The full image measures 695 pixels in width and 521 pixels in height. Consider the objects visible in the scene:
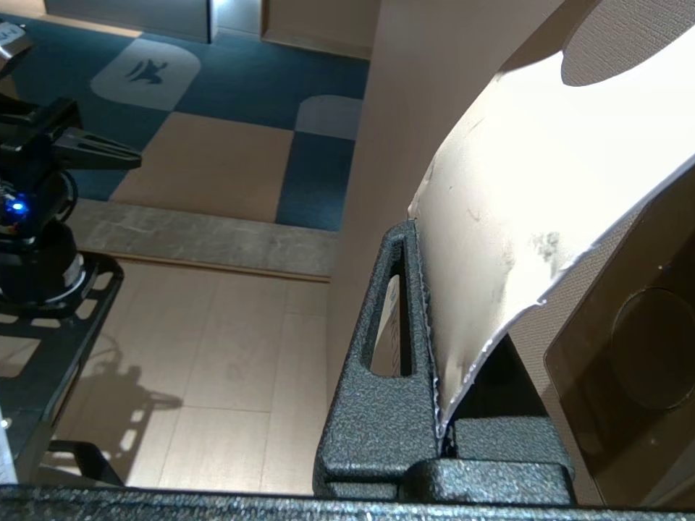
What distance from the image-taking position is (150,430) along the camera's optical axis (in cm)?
103.2

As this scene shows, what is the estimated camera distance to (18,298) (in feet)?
1.790

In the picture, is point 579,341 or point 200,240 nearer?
point 579,341

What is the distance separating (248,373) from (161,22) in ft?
7.288

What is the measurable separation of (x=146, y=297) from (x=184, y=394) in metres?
0.332

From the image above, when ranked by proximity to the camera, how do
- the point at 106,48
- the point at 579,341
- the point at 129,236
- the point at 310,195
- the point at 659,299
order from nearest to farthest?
the point at 659,299
the point at 579,341
the point at 129,236
the point at 310,195
the point at 106,48

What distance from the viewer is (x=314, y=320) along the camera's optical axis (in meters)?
1.290

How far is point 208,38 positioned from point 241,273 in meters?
1.817

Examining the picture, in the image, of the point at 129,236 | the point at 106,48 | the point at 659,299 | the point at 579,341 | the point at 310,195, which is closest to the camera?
the point at 659,299

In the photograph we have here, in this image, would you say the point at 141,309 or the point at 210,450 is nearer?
the point at 210,450

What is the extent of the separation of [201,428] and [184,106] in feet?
4.977

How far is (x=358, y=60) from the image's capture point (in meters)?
2.791

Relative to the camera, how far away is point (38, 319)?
1.863ft

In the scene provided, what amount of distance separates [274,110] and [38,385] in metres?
1.848

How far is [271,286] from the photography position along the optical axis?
1.360 m

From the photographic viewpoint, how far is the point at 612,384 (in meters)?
0.146

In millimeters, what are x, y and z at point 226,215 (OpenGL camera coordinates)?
(-392, 146, -1556)

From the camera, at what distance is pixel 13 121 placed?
1.429 ft

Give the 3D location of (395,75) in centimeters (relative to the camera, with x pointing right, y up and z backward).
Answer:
(6.8, 25.8, -65.0)

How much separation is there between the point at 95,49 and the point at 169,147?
1.044m

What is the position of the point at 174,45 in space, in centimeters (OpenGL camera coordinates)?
(-93.2, 116.7, -258.5)

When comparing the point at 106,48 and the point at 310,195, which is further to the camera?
the point at 106,48

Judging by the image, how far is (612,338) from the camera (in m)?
0.148
